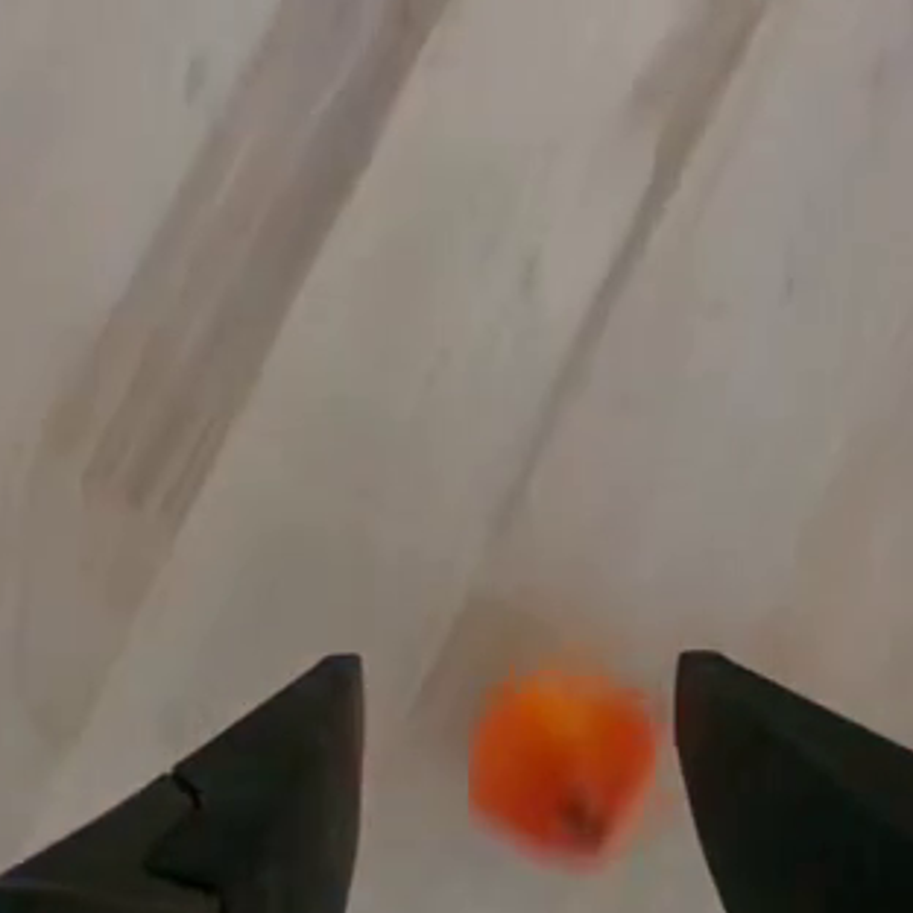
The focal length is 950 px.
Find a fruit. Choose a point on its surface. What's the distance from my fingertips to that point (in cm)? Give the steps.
Where the fingertips would meet: at (517, 693), depth ~ 10.9 cm
Fruit: at (560, 765), depth ~ 13.7 cm
Ahead = object depth - fingertip depth = 13.7 - 10.9 = 2.8 cm
Right of the fingertips ~ 0.9 cm
Down from the fingertips ~ 1.5 cm
Distance = sqrt(ahead**2 + right**2 + down**2) = sqrt(2.8**2 + 0.9**2 + 1.5**2) = 3.3 cm
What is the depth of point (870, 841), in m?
0.067
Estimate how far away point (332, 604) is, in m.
0.157
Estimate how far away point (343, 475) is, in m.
0.156
